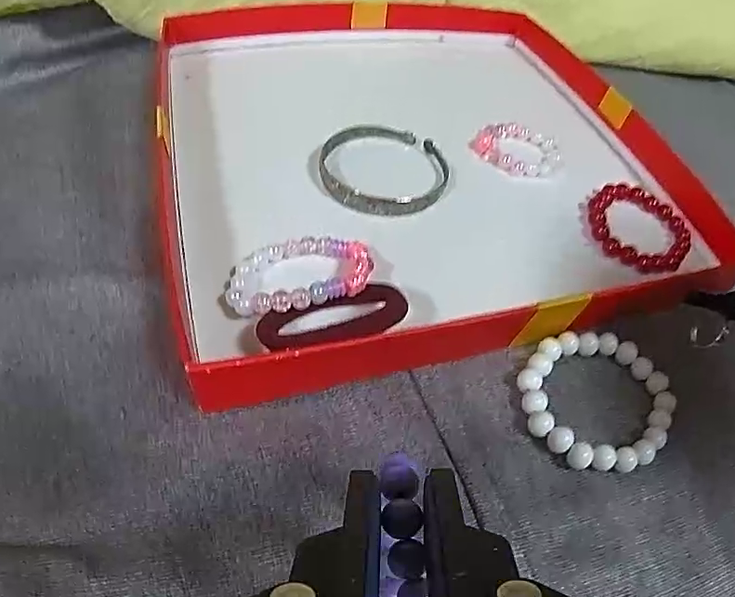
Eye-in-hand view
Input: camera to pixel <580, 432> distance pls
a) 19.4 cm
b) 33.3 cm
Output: a
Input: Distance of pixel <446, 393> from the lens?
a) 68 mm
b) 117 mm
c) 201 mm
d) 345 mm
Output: c
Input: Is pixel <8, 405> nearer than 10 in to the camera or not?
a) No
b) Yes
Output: b
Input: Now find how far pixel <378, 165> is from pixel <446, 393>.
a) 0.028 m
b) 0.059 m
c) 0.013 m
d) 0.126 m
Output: d
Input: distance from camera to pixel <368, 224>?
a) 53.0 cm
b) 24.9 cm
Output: b
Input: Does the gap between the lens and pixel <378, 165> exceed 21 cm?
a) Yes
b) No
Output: a
